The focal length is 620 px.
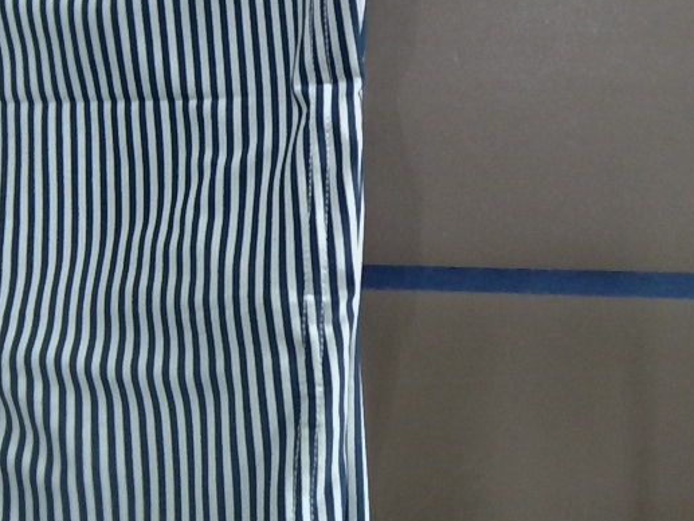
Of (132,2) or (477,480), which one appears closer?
(477,480)

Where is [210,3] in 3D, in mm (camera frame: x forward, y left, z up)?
(256, 57, 106)

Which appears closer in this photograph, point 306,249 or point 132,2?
point 306,249

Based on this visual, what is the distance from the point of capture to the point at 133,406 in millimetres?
249

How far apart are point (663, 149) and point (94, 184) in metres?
0.231

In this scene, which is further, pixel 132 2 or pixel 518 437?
pixel 132 2

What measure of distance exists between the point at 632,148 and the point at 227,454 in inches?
7.80

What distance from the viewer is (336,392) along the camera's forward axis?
0.767ft

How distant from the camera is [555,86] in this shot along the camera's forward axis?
246 millimetres

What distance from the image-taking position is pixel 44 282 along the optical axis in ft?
0.854

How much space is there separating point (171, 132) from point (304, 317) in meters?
0.097

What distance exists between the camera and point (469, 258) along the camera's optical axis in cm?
24.4

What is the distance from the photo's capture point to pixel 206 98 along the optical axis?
0.840 feet

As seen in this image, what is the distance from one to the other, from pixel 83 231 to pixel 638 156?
0.227 meters

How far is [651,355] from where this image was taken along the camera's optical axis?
0.234 metres

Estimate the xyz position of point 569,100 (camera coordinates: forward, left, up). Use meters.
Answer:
(0.245, -0.089, 0.064)

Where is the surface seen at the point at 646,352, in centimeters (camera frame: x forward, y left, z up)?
(23.4, -11.4, -3.5)

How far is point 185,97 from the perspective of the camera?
10.14 inches

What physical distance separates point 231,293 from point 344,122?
0.079m

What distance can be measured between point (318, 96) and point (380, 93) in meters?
0.027

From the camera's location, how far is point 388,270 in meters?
0.246
